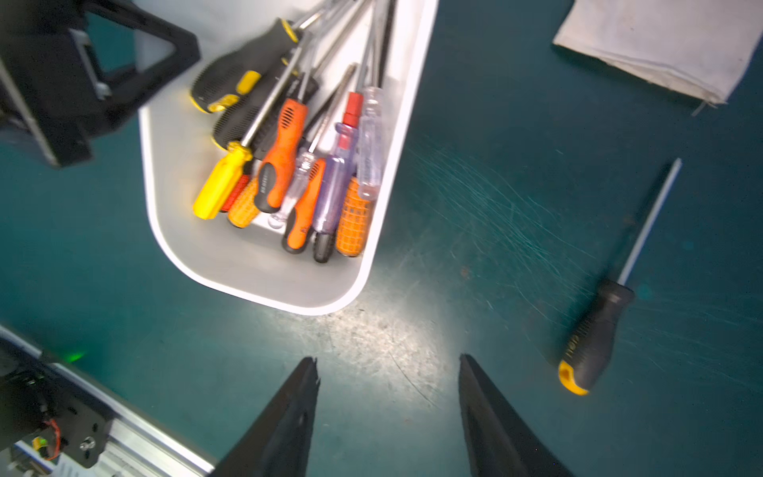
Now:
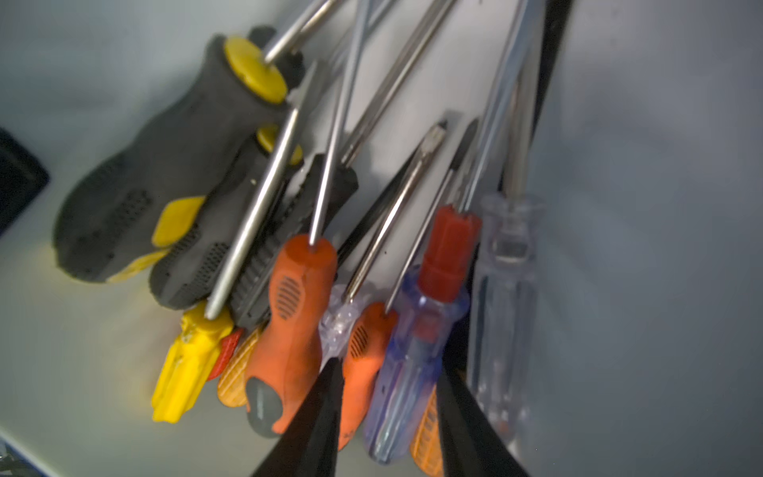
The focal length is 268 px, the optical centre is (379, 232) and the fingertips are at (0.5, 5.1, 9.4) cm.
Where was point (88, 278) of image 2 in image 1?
[201, 104]
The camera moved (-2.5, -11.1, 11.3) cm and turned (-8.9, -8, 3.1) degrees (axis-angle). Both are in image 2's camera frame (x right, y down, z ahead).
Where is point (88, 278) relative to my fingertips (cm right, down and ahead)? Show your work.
In image 1: (201, 104)
Lens distortion: small, but non-square pixels can throw off triangulation
Estimated depth: about 7.7 cm
Right of the camera = (x - centre x) * depth / focal length = (88 - 379) * 7.7 / 268 = -8.4 cm
Down from the camera = (y - centre y) * depth / focal length = (278 - 232) * 7.7 / 268 = 1.3 cm
From the fingertips = (right, down, depth) - fingertips = (-8.4, 1.3, 7.7) - (0.5, 5.1, 9.4) = (-8.9, -3.8, -1.7) cm
Would closing now pinch that exact spot? no
